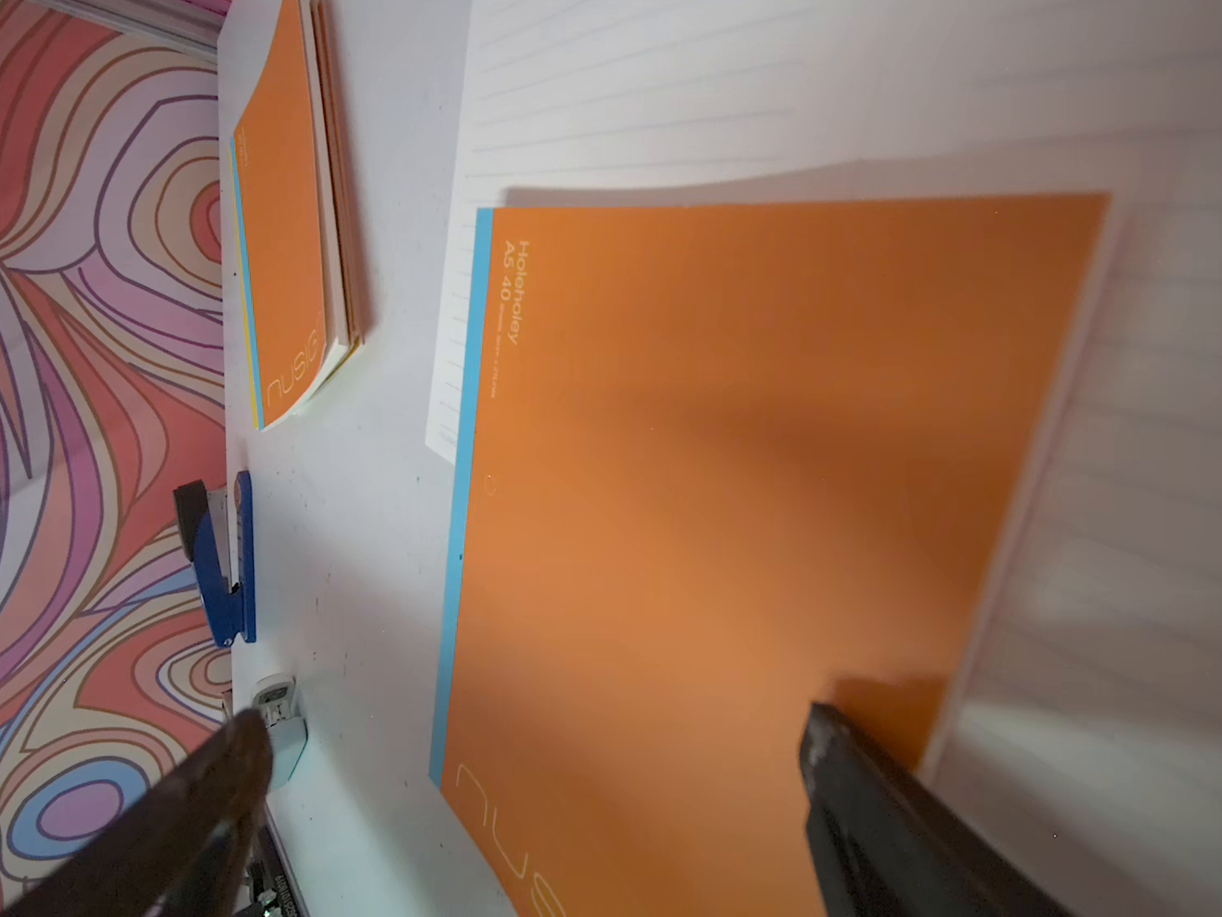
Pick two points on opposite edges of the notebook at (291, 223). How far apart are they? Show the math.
Actual size: about 22.8 cm
Edge pixels: (275, 28), (306, 400)
Apparent size = sqrt((306 - 275)^2 + (400 - 28)^2) = 373 px
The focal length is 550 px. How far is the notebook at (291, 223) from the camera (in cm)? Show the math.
Distance from the camera = focal length * actual size / apparent size = 550 * 22.8 / 373 = 33.6 cm
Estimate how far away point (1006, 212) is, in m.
0.082
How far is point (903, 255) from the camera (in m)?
0.091
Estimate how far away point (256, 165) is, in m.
0.383
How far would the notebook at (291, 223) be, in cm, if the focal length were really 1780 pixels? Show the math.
Distance from the camera = focal length * actual size / apparent size = 1780 * 22.8 / 373 = 108.8 cm
